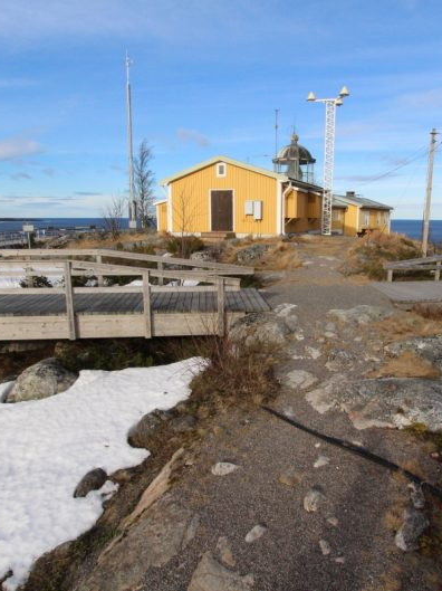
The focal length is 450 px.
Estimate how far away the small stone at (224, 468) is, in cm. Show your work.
Edges: (210, 468), (238, 468)
True size ≈ 28.3 cm
Size in the image = 238 − 210 = 28 px
Distance = focal length × true size / size in the image = 450 × 28.3 / 28 = 454.8 cm
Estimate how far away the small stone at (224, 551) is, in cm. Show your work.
Edges: (218, 537), (232, 567)
True size ≈ 25.9 cm
Size in the image = √((232 − 218)² + (567 − 537)²) = 33 px
Distance = focal length × true size / size in the image = 450 × 25.9 / 33 = 353.2 cm
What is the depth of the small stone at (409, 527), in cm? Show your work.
Edges: (419, 511), (403, 551)
True size ≈ 34.9 cm
Size in the image = √((419 − 403)² + (551 − 511)²) = 43 px
Distance = focal length × true size / size in the image = 450 × 34.9 / 43 = 365.2 cm
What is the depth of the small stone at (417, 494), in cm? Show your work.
Edges: (414, 483), (420, 509)
True size ≈ 24.1 cm
Size in the image = √((420 − 414)² + (509 − 483)²) = 27 px
Distance = focal length × true size / size in the image = 450 × 24.1 / 27 = 401.7 cm
